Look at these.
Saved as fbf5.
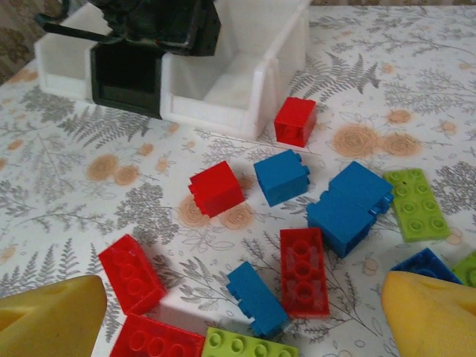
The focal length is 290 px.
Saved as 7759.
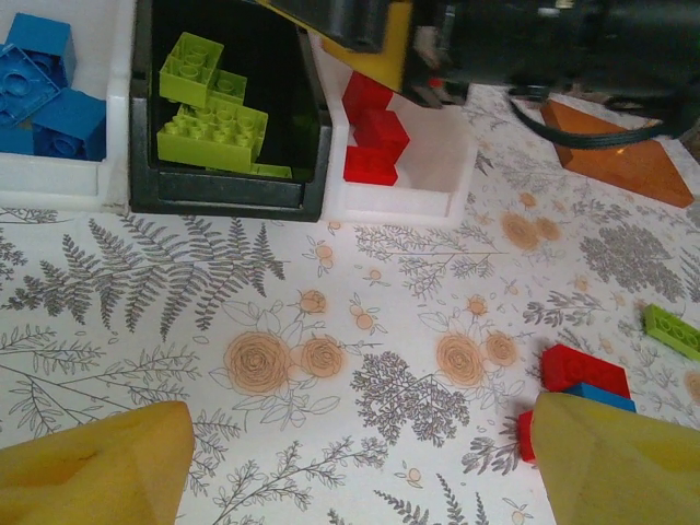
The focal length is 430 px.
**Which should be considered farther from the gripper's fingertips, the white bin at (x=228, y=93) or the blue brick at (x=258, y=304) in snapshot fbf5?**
white bin

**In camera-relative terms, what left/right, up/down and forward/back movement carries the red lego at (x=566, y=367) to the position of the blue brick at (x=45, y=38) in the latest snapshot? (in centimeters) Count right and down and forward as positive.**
(-36.9, -23.0, -2.8)

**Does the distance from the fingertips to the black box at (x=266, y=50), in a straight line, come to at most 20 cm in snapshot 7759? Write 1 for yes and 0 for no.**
0

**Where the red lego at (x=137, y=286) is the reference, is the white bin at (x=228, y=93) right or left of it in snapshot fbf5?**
right

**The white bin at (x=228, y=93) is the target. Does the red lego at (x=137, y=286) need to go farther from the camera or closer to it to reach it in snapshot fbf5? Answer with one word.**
farther

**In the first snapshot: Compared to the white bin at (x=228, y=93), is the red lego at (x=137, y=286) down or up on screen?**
down

